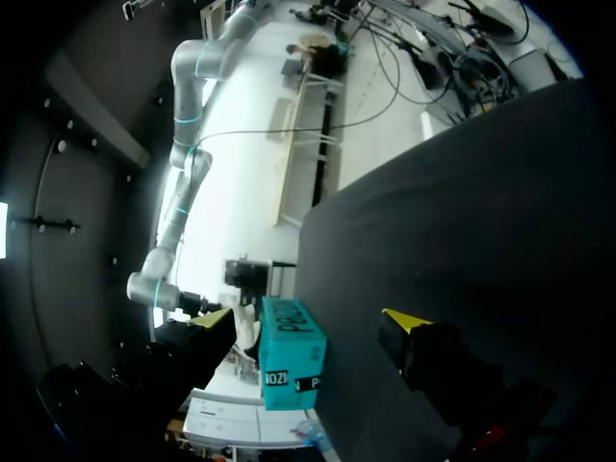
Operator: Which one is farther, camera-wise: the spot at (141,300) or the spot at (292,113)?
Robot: spot at (292,113)
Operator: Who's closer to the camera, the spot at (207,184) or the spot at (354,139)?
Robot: spot at (354,139)
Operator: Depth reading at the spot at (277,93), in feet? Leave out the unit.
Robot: 10.8
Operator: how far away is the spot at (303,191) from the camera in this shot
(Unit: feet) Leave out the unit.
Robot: 11.0
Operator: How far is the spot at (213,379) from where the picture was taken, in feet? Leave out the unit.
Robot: 8.5
